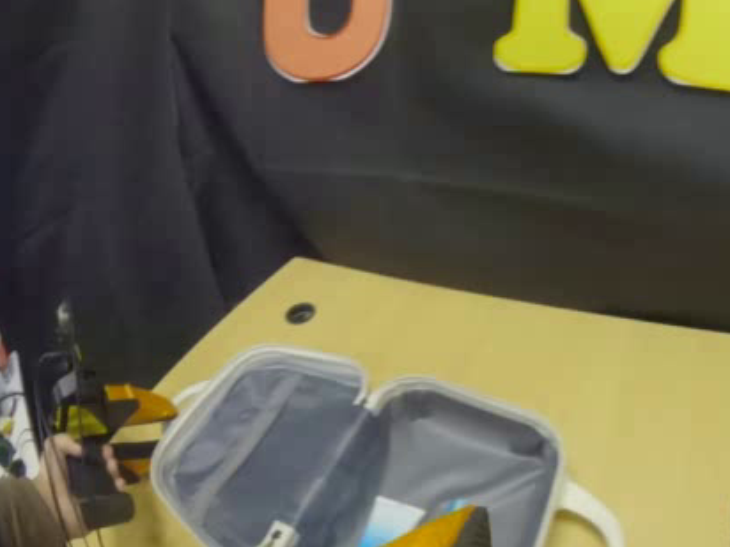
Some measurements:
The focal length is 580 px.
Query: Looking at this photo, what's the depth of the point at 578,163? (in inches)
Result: 26.6 inches.
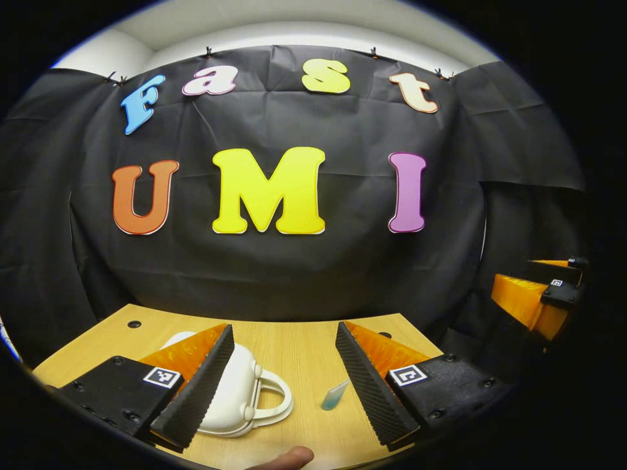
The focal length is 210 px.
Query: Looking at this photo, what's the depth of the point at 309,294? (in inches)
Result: 24.2 inches.
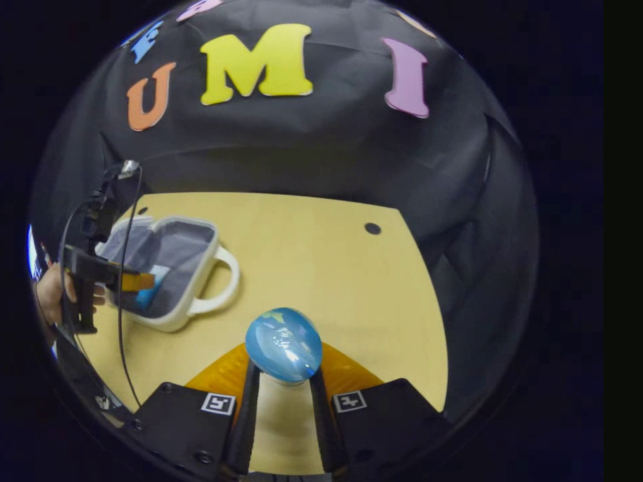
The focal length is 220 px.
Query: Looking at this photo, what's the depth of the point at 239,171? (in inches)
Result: 27.5 inches.
